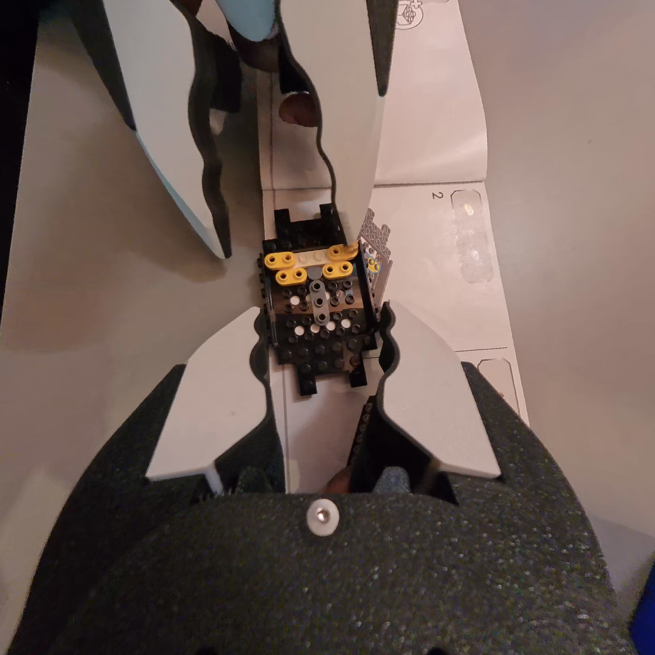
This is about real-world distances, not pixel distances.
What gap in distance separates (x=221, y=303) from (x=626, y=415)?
0.220 meters

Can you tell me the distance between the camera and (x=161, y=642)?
0.037 m

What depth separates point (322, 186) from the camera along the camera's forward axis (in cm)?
15.9

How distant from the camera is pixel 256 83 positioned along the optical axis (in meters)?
0.169

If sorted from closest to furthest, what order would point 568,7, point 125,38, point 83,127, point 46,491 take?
point 125,38
point 46,491
point 83,127
point 568,7

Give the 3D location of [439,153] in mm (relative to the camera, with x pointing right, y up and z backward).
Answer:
(67, 105, -165)

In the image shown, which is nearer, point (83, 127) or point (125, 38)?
point (125, 38)

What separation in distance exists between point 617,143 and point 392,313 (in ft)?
0.629

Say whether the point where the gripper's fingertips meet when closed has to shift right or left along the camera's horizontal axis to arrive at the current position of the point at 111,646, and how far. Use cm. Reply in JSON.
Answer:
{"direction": "left", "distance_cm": 2.8}

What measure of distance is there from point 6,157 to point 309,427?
0.231m

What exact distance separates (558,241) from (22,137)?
0.321 metres

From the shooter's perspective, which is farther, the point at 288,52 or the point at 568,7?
the point at 568,7

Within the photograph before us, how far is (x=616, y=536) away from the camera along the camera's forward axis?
5.24 inches

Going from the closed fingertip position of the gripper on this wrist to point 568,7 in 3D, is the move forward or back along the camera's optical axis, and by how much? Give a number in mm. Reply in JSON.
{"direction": "forward", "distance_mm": 40}

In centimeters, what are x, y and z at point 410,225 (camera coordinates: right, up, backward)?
(4.7, 5.8, -15.7)

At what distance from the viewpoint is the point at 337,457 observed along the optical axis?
0.445 feet

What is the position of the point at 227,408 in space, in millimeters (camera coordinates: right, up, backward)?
(-27, -22, -75)

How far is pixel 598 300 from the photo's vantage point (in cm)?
15.2

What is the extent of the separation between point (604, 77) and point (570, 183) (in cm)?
8.2

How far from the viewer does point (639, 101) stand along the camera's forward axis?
0.173 metres

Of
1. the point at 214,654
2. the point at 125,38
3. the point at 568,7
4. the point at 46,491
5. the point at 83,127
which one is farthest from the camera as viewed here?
the point at 568,7

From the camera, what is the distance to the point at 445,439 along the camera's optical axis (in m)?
0.067

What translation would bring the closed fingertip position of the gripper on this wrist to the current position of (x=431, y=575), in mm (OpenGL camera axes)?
(17, -48, 101)

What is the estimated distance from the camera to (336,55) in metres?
0.090

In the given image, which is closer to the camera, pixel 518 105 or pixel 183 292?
pixel 183 292

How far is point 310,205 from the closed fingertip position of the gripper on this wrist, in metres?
0.062

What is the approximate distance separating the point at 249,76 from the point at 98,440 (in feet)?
0.732
